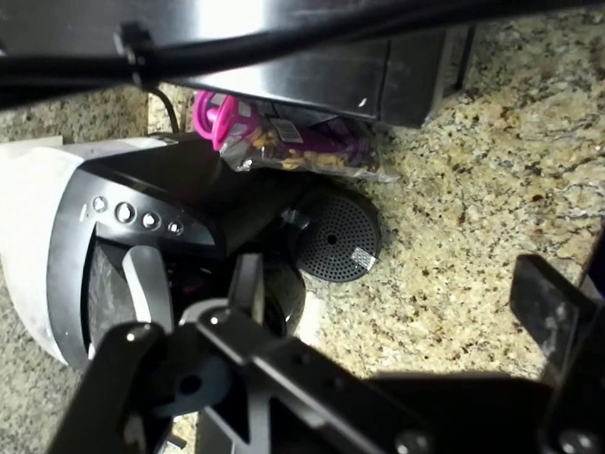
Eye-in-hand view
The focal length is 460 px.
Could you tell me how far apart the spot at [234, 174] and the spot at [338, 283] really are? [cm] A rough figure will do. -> around 26 centimeters
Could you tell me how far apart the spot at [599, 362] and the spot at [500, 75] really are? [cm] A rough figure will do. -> around 47 centimeters
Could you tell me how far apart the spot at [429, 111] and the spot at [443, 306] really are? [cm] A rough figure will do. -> around 40 centimeters
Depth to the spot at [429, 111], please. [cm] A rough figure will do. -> around 25 centimeters
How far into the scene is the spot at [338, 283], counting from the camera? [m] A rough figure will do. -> around 0.65 meters
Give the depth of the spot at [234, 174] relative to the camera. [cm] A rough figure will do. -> around 45 centimeters
